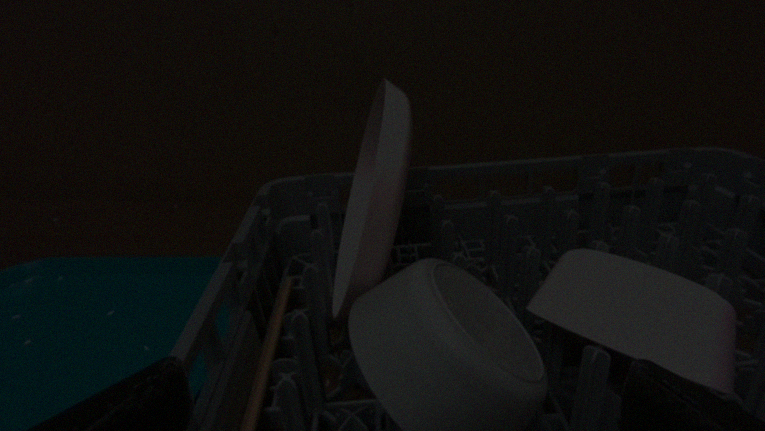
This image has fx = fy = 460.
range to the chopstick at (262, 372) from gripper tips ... 0.255 m
